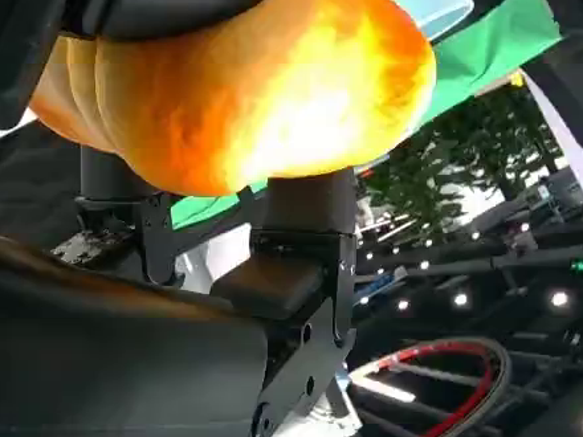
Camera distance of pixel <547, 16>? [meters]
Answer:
0.987 meters.
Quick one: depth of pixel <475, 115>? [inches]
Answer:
148.2 inches.
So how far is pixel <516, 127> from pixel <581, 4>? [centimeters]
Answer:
266.8 centimeters.
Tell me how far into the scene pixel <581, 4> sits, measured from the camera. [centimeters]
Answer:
120.5 centimeters.
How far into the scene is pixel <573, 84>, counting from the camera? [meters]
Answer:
1.216 meters.
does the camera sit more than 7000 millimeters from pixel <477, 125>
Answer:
No.
